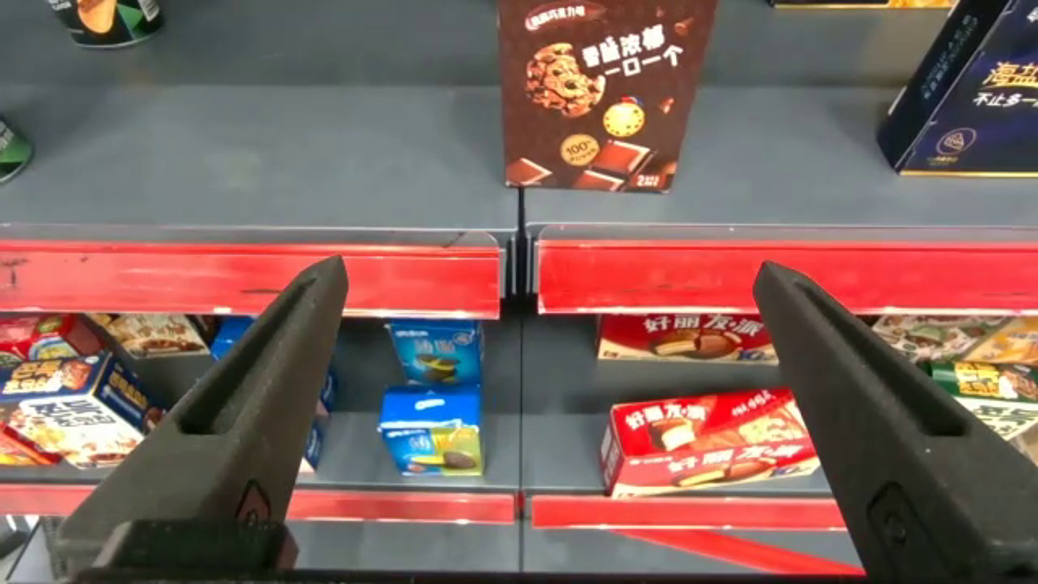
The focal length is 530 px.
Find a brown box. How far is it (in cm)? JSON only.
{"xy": [600, 57], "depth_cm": 24.7}
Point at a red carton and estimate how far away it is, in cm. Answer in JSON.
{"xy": [707, 440], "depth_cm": 50.3}
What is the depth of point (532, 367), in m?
0.667
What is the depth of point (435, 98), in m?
0.361
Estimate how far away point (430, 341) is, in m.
0.571
